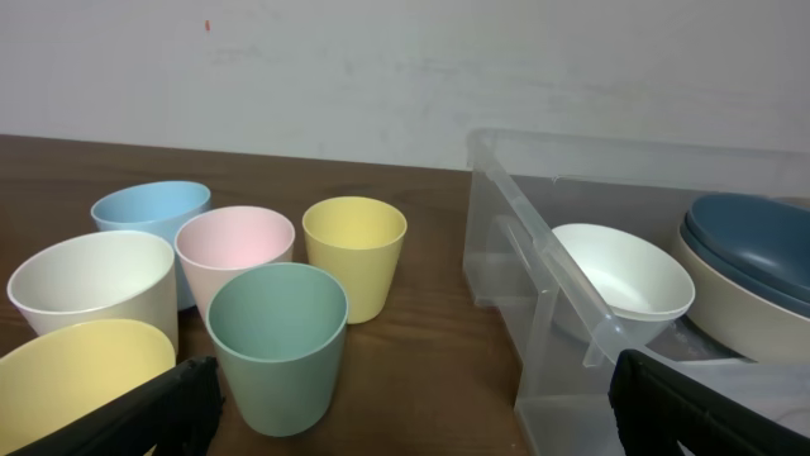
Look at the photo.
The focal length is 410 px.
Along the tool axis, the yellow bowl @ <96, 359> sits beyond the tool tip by 8.5 centimeters.
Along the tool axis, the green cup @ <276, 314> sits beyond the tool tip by 14.5 centimeters.
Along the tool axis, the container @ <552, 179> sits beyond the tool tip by 29.4 centimeters.
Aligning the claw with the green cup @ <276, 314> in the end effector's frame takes 8.5 centimeters left and 9.6 centimeters down.
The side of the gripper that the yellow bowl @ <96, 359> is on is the left.
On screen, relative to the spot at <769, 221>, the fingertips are lower.
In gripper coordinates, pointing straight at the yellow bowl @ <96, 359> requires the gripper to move down.
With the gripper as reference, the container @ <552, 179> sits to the right.
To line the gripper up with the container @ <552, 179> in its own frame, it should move 13.5 centimeters right and 5.5 centimeters down.
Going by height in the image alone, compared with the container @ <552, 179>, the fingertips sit lower.
